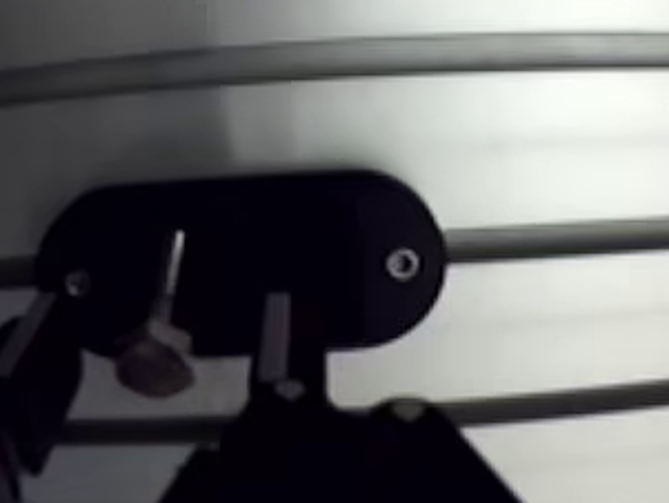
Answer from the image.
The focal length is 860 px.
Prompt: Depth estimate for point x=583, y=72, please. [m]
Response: 0.207

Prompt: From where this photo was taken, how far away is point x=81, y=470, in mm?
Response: 240

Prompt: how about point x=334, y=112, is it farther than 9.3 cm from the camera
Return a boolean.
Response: true

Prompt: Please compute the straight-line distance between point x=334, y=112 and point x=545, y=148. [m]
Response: 0.055

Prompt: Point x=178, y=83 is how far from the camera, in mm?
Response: 209

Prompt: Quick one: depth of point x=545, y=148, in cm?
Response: 21.3

